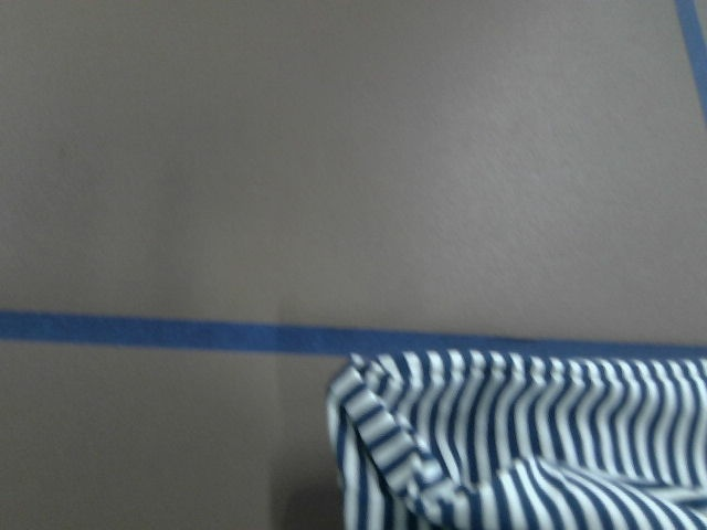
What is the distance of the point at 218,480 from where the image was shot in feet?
0.524

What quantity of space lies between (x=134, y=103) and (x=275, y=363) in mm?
118

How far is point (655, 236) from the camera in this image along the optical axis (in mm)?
194

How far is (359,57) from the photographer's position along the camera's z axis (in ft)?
0.701

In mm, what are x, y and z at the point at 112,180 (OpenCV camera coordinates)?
(-90, -33, 191)

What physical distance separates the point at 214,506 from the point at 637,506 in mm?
124

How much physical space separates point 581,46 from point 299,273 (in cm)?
15.9

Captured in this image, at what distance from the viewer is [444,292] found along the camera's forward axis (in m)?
0.182

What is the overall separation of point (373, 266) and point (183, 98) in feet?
0.335

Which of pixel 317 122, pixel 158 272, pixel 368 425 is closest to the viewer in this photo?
pixel 368 425

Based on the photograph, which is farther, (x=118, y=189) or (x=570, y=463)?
(x=118, y=189)

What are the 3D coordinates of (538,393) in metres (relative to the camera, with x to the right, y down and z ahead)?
(0.060, 0.041, 0.166)

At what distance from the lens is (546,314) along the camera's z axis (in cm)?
18.2

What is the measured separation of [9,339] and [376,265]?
12.6 cm

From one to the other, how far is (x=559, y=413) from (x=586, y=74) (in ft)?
0.472

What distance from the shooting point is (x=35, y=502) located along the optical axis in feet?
0.509

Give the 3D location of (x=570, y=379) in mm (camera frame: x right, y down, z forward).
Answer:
(70, 36, 167)

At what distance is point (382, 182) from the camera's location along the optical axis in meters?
0.196

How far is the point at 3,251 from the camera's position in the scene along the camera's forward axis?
180 millimetres

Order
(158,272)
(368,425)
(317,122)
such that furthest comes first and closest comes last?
(317,122), (158,272), (368,425)

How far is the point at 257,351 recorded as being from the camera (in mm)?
173

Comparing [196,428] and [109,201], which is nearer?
[196,428]
